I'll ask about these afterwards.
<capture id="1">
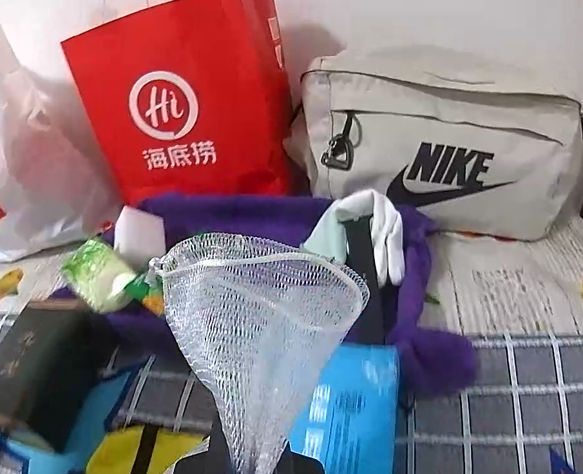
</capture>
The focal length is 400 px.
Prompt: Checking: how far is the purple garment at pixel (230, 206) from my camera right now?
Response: 46.1 cm

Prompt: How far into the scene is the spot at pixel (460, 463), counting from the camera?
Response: 21.5 cm

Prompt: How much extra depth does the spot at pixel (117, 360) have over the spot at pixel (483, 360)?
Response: 4.4 cm

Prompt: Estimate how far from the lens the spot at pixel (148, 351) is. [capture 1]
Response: 31.8 cm

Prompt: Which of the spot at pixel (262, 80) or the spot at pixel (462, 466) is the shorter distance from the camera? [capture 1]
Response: the spot at pixel (462, 466)

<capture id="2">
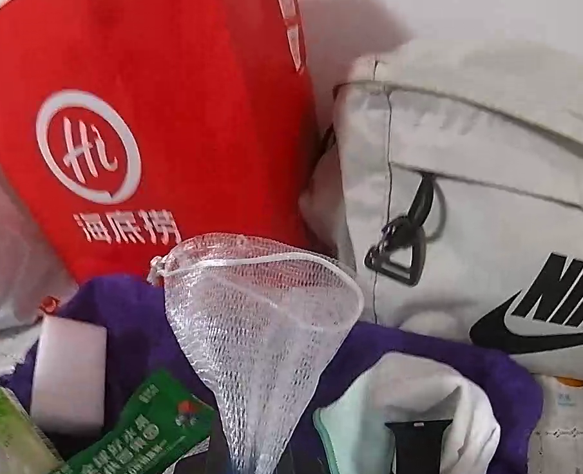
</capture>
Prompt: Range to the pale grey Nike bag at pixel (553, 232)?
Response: 18.4 cm

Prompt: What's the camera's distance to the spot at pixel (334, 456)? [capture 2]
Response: 19.4 cm

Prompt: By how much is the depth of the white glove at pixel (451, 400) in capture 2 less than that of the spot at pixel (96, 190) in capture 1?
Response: 34.3 cm

